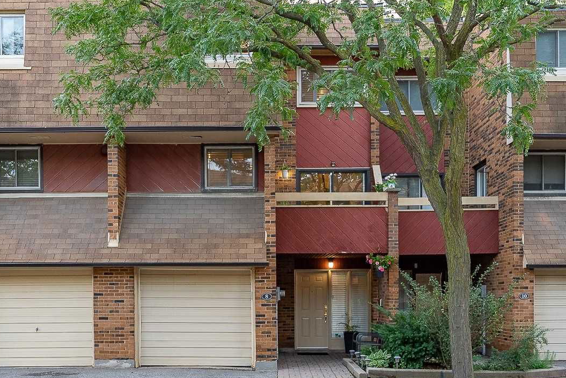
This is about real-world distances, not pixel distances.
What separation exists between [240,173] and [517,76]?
7178 mm

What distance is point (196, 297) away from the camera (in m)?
13.2

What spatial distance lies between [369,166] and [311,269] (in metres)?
2.94

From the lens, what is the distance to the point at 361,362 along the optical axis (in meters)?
12.3

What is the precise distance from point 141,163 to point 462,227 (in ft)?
24.0

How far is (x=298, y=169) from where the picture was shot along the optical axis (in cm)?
1529

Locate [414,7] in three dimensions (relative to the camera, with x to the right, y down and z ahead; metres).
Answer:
(1.86, -2.57, 9.03)

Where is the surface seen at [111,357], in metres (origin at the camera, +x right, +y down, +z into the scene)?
(-3.44, 3.37, 12.63)

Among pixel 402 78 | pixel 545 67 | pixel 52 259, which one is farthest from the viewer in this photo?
pixel 402 78

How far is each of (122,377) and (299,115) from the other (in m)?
7.21

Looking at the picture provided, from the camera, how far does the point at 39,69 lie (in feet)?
41.8

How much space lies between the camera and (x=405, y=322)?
11.8 meters

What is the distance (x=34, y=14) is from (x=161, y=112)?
3.44 metres

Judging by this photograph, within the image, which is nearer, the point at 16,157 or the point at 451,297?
the point at 451,297

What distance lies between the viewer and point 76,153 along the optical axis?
13.7m

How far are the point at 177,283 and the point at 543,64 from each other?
8098 mm

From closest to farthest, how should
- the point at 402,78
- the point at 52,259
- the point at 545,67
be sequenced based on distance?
the point at 545,67 → the point at 52,259 → the point at 402,78

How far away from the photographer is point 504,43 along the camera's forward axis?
837 cm

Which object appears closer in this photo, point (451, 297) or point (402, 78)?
point (451, 297)

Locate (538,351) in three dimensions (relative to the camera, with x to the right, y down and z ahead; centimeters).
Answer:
(465, 297, 1196)

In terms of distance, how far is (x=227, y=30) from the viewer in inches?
339

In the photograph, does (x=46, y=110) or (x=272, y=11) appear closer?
(x=272, y=11)

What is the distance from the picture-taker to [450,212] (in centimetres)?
929
